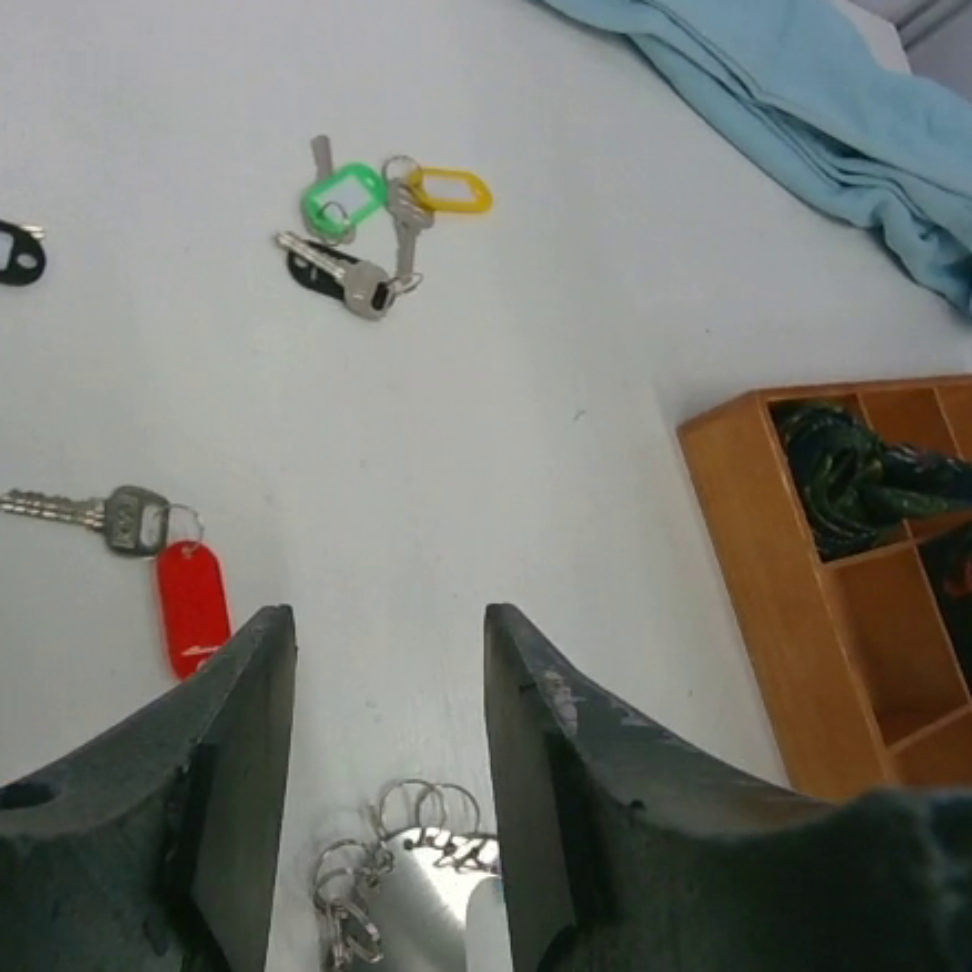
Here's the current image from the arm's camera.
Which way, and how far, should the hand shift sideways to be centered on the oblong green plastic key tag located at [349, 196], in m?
0.017 m left
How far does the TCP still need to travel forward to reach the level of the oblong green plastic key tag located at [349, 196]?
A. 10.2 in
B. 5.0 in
A
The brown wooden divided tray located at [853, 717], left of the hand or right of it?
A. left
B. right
B
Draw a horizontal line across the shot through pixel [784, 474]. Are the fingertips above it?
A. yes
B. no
B
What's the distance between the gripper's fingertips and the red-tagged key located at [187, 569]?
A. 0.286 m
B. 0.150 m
B
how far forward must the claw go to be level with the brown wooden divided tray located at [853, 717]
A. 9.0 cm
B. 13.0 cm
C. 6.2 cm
A
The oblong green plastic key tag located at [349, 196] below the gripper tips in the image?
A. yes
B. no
B
